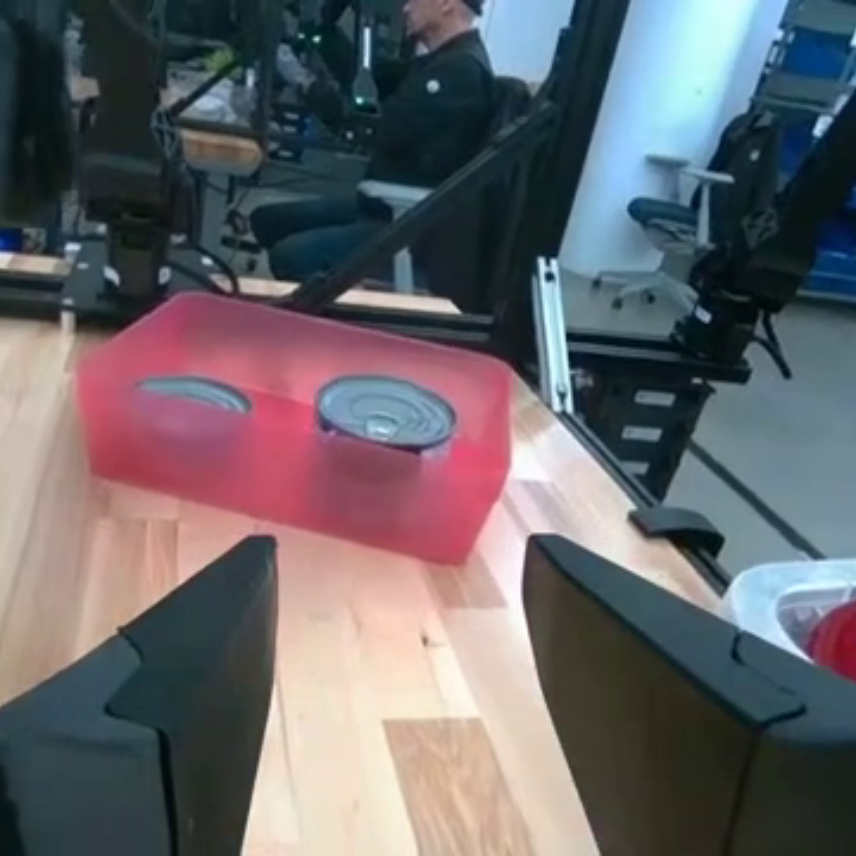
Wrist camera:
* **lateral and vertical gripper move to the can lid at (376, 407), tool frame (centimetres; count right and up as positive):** [1, -9]
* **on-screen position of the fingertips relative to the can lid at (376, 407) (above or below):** below
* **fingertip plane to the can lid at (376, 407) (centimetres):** 34
